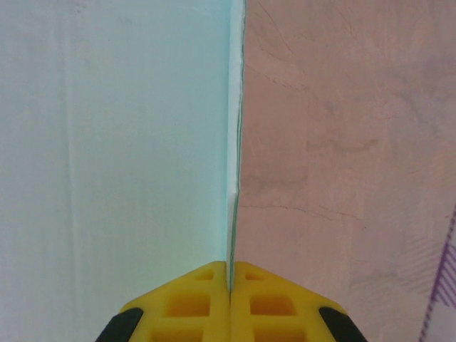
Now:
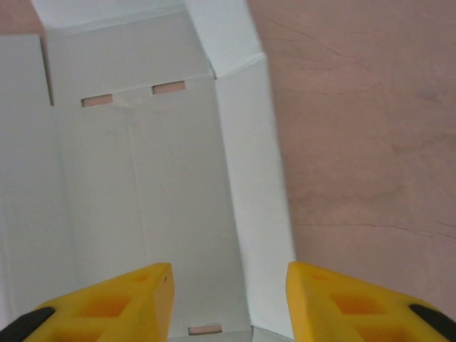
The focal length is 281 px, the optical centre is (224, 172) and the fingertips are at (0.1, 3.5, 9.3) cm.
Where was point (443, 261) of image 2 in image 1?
[317, 235]
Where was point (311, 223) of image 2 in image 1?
[246, 204]
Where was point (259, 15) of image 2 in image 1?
out of view
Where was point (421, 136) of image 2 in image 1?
[322, 138]
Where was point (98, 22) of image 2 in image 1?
out of view
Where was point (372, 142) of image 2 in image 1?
[296, 135]
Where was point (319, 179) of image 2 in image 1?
[258, 162]
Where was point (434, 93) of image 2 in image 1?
[332, 106]
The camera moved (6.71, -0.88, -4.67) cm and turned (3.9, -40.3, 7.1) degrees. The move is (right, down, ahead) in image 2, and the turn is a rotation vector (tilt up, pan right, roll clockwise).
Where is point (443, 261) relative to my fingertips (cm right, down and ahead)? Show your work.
Same point in image 1: (317, 235)
Lens distortion: small
Without the rotation = (317, 235) rotated by (-3.9, 40.3, -7.1) degrees = (715, 278)
Shift in x = 715 - 443 = 272 px
Pixels from centre = 715 - 224 = 491 px
Depth = (focal length · move right - pixels from centre · move ahead) / shift = (281 · 6.71 - 491 · (-4.67)) / 272 = (1885.51 - (-2292.97)) / 272 = 4178.48 / 272 = 15.4 cm
Right of the camera ≈ 12.2 cm
Down from the camera ≈ 4.9 cm
Offset = (right, down, depth) - fingertips = (12.2, 4.9, 15.4) - (0.1, 3.5, 9.3) = (12.1, 1.4, 6.1) cm
Would the fingertips close on that exact spot? no
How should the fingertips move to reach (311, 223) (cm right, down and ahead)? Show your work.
Same point in image 1: (246, 204)
Lens distortion: small
Without the rotation = (246, 204) rotated by (-3.9, 40.3, -7.1) degrees = (513, 221)
Shift in x = 513 - 311 = 202 px
Pixels from centre = 513 - 224 = 289 px
Depth = (focal length · move right - pixels from centre · move ahead) / shift = (281 · 6.71 - 289 · (-4.67)) / 202 = (1885.51 - (-1349.63)) / 202 = 3235.14 / 202 = 16.0 cm
Right of the camera = (x - centre x) · depth / focal length = (311 - 224) · 16.0 / 281 = 5.0 cm
Down from the camera = (y - centre y) · depth / focal length = (223 - 172) · 16.0 / 281 = 2.9 cm
Offset = (right, down, depth) - fingertips = (5.0, 2.9, 16.0) - (0.1, 3.5, 9.3) = (4.9, -0.6, 6.7) cm
Would the fingertips close on that exact spot? no
